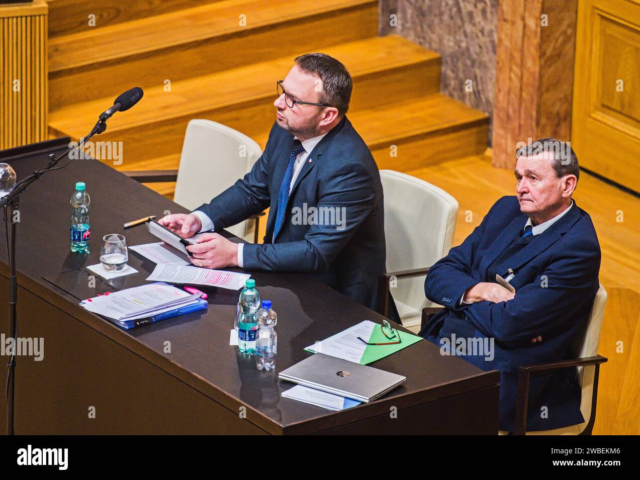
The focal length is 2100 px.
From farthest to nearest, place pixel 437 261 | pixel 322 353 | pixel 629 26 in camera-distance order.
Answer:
1. pixel 629 26
2. pixel 437 261
3. pixel 322 353

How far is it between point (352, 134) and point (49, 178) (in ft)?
4.98

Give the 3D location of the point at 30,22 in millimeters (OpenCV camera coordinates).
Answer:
(-1466, -1102, 10648)

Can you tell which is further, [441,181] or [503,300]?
[441,181]

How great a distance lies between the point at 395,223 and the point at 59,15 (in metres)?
4.45

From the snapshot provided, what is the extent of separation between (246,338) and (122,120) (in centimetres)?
564

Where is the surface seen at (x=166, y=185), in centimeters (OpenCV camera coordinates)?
(-82, -29, 1119)

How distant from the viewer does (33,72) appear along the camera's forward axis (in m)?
10.8

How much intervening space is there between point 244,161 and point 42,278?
2.11 m

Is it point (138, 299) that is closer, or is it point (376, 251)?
point (138, 299)

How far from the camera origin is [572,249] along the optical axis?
6.31 meters

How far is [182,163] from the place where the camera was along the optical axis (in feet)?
30.0

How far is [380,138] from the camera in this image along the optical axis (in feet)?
39.9

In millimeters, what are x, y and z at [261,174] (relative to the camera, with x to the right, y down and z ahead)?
(-221, -245, 7890)

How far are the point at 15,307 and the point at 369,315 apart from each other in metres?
1.06

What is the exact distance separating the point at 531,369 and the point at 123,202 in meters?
2.32

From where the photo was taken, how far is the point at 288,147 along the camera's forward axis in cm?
750

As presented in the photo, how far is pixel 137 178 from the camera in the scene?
29.1 ft

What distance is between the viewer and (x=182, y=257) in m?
7.04

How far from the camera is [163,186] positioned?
36.7ft

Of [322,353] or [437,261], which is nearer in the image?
[322,353]

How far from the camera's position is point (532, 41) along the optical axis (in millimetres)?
11930

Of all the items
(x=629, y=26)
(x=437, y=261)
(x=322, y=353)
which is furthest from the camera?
(x=629, y=26)
